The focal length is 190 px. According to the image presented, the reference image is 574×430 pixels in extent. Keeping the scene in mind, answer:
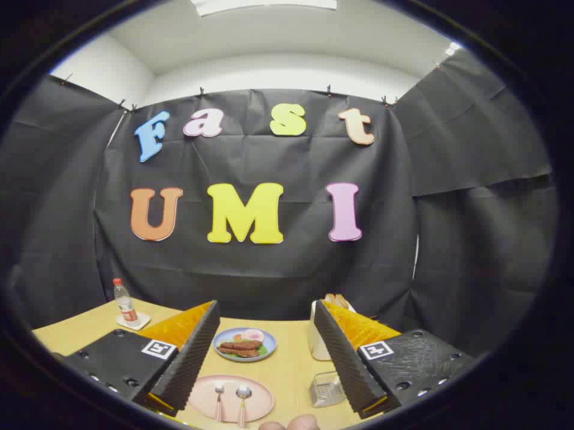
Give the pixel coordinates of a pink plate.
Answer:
(257,390)

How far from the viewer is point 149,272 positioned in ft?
2.431

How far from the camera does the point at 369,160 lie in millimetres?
898

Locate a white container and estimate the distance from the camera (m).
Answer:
[318,342], 0.411 m

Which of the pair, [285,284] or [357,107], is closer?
[285,284]

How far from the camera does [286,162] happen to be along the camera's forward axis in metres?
0.898

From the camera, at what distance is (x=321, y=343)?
39.4cm

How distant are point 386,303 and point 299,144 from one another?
1047mm

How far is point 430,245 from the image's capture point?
0.723 meters

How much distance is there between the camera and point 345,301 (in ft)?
1.662

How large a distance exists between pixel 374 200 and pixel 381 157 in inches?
10.77

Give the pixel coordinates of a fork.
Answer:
(219,390)

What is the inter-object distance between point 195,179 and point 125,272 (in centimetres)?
71.1

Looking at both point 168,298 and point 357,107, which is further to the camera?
point 357,107

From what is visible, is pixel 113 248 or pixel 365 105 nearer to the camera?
pixel 113 248

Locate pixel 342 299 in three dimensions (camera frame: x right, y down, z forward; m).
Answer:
(0.172, 0.292, 0.515)

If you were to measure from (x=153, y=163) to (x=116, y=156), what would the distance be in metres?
0.354

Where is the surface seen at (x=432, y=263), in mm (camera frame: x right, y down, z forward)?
(695, 255, 683)

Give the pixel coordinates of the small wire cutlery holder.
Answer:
(327,388)

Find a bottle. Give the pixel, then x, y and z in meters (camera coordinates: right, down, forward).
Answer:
(125,304), at (-0.543, 0.353, 0.403)

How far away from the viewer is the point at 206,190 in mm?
849

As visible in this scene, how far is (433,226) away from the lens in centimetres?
71.3
